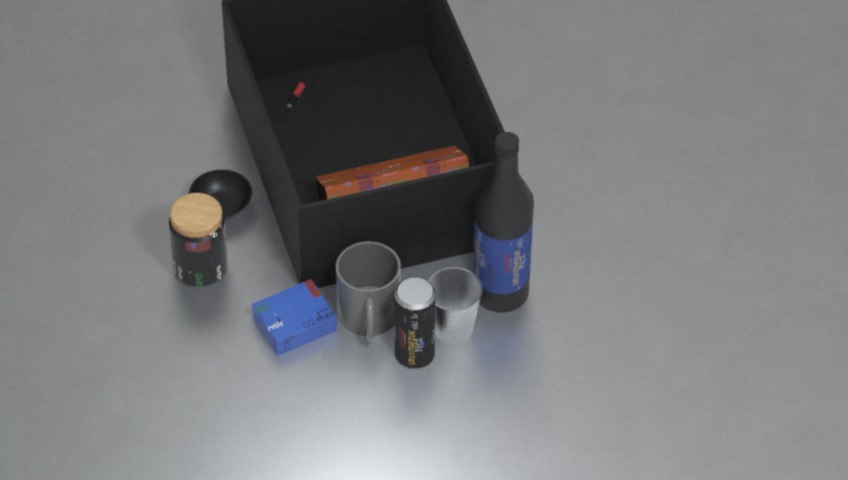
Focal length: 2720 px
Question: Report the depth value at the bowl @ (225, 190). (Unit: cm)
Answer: 376

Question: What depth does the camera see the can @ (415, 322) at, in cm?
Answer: 349

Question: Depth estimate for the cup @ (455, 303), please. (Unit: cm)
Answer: 361

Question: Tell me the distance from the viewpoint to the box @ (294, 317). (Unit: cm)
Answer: 359

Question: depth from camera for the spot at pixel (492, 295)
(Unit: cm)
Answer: 361

